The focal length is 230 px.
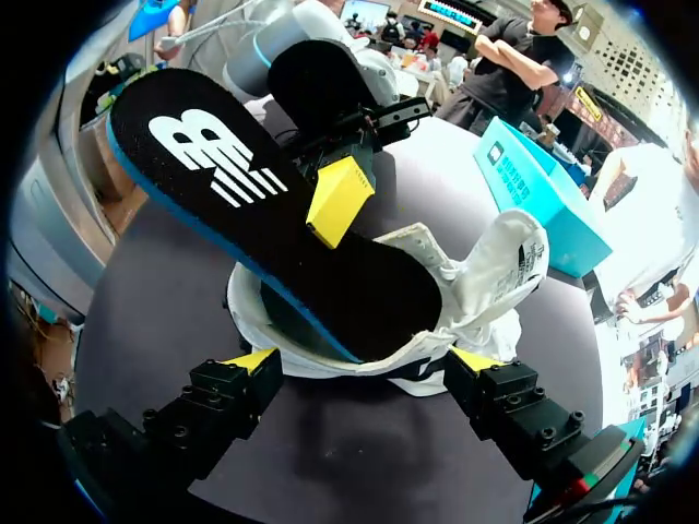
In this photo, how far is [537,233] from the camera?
0.106 metres

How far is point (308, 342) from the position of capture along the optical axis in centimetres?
12.7

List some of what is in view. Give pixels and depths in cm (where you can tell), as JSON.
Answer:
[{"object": "insole", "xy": [252, 206], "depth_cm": 6.8}, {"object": "shoe", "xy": [486, 280]}]

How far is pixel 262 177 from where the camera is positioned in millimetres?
73

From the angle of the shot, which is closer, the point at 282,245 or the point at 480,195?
the point at 282,245

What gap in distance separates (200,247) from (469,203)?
44.5 centimetres

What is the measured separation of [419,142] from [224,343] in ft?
1.832

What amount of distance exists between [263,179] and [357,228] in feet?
0.728

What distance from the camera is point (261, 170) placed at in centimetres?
7.3

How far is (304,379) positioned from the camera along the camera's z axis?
0.611ft

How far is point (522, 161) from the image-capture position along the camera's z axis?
0.350 meters

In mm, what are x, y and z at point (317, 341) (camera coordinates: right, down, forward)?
(-28, 43, 129)

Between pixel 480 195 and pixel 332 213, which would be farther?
pixel 480 195

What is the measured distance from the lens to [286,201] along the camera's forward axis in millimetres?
84

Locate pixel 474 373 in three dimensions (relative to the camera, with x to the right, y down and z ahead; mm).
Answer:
(49, 47, 86)

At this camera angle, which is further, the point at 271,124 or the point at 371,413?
the point at 271,124

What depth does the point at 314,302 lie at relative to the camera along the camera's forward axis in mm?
87

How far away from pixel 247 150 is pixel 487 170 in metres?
0.573
